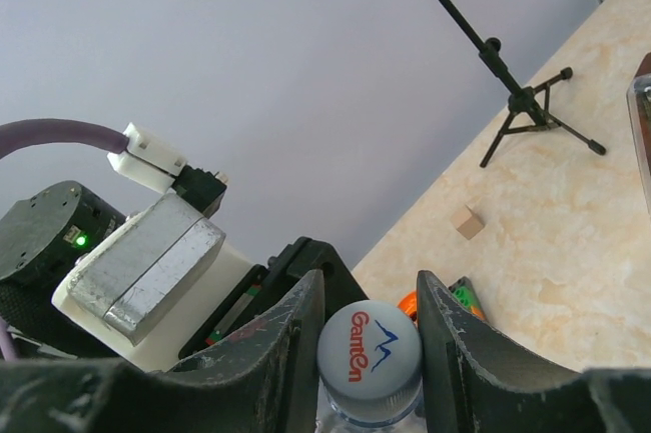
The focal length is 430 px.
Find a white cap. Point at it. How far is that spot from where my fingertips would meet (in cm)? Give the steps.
Where the fingertips would meet: at (373, 280), depth ≈ 14.9 cm
White cap: at (368, 347), depth ≈ 11.9 cm
Ahead = object depth - fingertip depth = 11.9 - 14.9 = -3.0 cm
Right of the fingertips ≈ -0.1 cm
Down from the fingertips ≈ 1.4 cm
Total distance = √(ahead² + right² + down²) = √((-3.0)² + (-0.1)² + 1.4²) = 3.3 cm
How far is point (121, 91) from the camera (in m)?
0.60
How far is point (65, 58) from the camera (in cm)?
56.3
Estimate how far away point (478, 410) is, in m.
0.06
